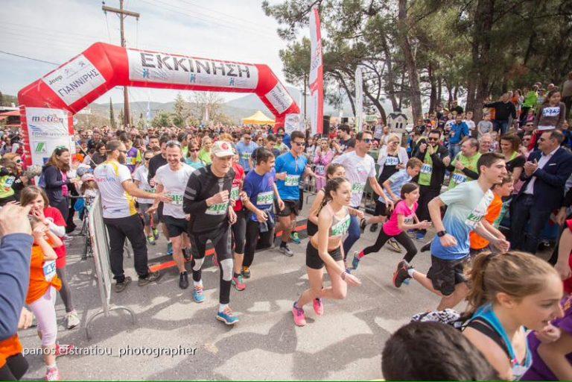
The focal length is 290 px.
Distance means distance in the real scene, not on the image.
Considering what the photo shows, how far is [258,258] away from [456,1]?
9.58 metres

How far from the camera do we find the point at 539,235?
15.5 ft

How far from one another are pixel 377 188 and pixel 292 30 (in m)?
15.3

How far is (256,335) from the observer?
3.06 m

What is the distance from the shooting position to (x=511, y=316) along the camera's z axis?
154 cm

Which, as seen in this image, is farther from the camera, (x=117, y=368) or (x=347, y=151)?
(x=347, y=151)

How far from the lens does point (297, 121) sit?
10531 millimetres

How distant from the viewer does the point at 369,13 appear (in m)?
15.1

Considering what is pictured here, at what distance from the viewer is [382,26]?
13.8 meters

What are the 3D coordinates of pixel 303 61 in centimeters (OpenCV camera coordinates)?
(128, -943, 2134)

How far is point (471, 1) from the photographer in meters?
8.60

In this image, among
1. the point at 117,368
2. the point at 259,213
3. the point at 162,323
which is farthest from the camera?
the point at 259,213

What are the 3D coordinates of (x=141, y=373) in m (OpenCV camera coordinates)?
(-1.27, 1.60, 2.57)

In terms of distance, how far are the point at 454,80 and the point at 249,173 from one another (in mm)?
9711

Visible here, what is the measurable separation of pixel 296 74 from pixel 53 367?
80.8 ft

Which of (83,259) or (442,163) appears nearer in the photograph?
(83,259)

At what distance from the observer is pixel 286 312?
3.47 meters

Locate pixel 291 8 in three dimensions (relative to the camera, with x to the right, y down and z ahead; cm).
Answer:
(31, -1022, 1642)

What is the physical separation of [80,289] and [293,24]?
56.0ft

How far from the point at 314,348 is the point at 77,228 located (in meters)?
5.90

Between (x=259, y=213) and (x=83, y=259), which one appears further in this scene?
(x=83, y=259)

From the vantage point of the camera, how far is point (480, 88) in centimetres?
910

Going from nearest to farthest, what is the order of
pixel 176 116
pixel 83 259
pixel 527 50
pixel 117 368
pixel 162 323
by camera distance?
pixel 117 368, pixel 162 323, pixel 83 259, pixel 527 50, pixel 176 116
